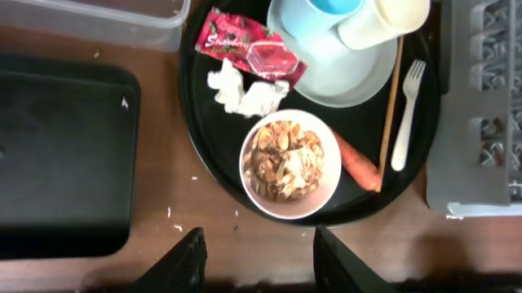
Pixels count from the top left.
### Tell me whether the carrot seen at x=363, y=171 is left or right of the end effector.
right

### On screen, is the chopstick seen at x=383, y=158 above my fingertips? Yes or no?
yes

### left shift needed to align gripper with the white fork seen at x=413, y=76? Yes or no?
no

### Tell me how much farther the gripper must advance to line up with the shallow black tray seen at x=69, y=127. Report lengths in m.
0.189 m

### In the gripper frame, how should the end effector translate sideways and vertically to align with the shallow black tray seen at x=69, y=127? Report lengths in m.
left 0.204 m, then down 0.032 m

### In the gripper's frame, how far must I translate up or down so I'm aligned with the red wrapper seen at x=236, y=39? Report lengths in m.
up 0.049 m

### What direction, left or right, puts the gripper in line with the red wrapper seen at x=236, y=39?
left

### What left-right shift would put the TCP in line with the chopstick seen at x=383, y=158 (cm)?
right 17.2 cm

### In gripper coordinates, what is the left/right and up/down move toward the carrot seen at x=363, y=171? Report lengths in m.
right 0.130 m, then down 0.104 m

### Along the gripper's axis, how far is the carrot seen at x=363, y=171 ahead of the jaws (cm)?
21.9 cm

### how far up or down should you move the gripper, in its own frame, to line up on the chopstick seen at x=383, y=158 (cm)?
down 10.5 cm

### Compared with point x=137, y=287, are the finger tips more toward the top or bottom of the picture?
top

